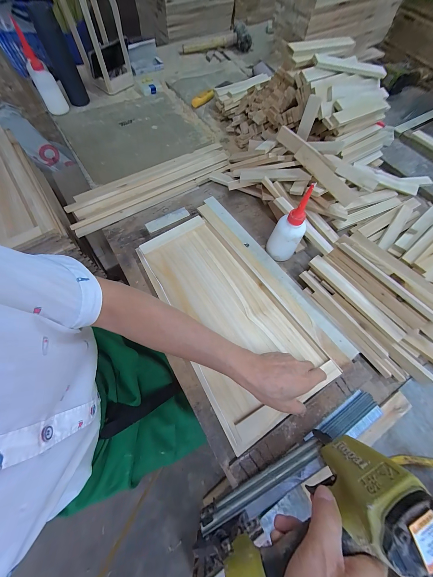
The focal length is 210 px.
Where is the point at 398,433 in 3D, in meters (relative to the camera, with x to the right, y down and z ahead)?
(0.298, 0.238, 0.340)

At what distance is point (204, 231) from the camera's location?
48.0cm

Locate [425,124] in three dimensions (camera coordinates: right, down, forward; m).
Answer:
(0.661, -0.520, 0.658)

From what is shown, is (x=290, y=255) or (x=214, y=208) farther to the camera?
(x=214, y=208)

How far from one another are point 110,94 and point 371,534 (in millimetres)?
1204

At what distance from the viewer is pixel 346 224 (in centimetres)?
51.9

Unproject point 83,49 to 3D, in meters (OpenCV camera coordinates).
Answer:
(-0.454, -0.814, 0.707)

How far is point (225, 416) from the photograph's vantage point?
335mm

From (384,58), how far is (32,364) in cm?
146.3

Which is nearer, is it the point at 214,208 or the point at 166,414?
the point at 166,414

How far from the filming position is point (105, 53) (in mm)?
732

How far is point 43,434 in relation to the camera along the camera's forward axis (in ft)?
0.615

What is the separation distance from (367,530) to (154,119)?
1009mm

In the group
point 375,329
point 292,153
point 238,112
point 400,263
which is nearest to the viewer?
point 375,329

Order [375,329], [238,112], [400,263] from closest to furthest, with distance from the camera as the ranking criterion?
[375,329], [400,263], [238,112]

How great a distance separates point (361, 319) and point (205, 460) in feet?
2.805

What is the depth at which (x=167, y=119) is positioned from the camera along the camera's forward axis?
28.59 inches

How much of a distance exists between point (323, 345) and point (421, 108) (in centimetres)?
90.7

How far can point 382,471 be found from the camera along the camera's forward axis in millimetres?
196

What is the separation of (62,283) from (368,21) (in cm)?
134.2

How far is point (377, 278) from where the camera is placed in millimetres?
388

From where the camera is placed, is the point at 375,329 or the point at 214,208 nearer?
the point at 375,329

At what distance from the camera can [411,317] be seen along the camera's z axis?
14.01 inches
